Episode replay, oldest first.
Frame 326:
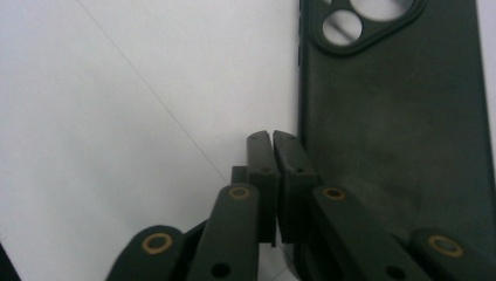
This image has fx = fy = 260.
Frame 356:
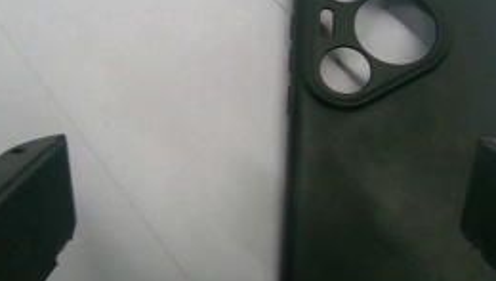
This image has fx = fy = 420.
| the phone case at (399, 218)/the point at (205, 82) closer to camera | phone case at (399, 218) |
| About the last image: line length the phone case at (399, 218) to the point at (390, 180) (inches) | 0.5 |
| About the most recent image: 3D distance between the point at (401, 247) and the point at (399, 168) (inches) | 1.0 |
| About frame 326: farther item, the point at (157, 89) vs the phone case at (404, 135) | point at (157, 89) |
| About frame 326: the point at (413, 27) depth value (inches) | 4.5 |
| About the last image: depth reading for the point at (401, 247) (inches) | 5.3 |
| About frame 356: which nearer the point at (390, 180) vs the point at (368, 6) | point at (390, 180) |
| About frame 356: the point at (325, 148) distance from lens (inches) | 5.6 |
